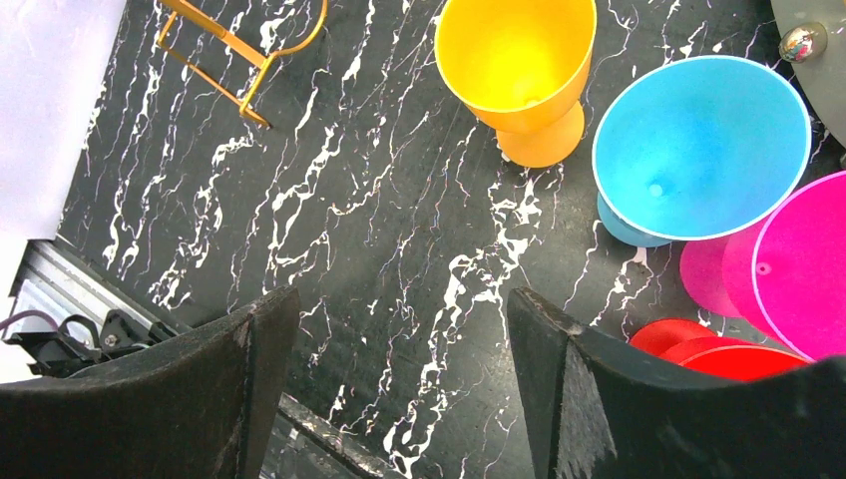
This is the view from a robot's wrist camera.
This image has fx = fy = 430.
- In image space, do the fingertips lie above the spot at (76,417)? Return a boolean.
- True.
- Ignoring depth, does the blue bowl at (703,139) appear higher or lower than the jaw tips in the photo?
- Higher.
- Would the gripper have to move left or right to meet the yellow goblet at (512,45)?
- Right.
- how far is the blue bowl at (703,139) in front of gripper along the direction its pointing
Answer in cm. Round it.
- 12 centimeters.
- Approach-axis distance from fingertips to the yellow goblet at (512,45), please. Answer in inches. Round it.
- 8 inches.
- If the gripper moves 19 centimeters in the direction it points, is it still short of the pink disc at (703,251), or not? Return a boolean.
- False
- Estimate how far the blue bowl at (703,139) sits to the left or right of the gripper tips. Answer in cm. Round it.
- Right 17 centimeters.
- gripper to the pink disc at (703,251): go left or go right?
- Right.
